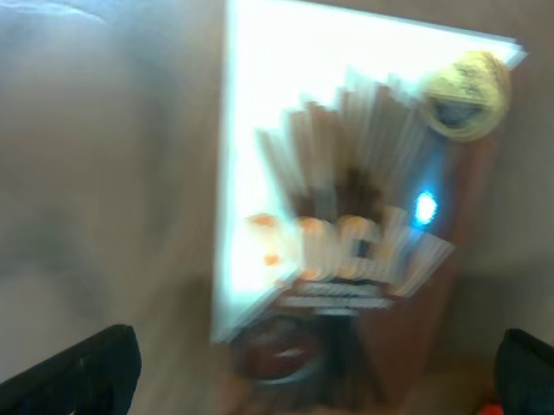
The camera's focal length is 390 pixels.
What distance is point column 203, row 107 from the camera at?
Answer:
roughly 123 millimeters
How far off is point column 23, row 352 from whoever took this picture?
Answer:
roughly 154 millimeters
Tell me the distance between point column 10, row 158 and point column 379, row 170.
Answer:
roughly 111 millimeters
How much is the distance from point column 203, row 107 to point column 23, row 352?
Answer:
roughly 116 millimeters
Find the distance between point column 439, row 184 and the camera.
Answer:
roughly 114 millimeters
